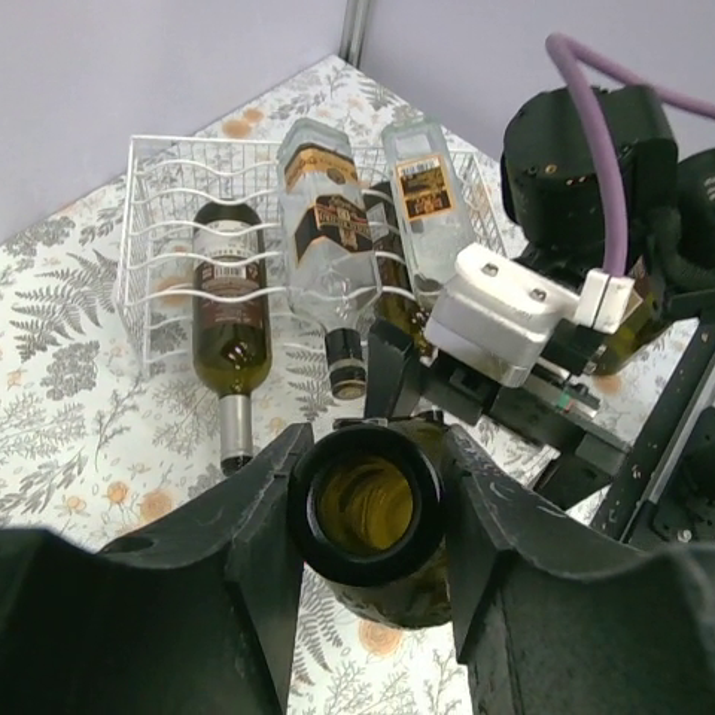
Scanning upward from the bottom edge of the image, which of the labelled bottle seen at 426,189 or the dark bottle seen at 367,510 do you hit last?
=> The labelled bottle
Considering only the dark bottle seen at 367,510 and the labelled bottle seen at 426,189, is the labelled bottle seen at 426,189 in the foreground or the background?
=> The background
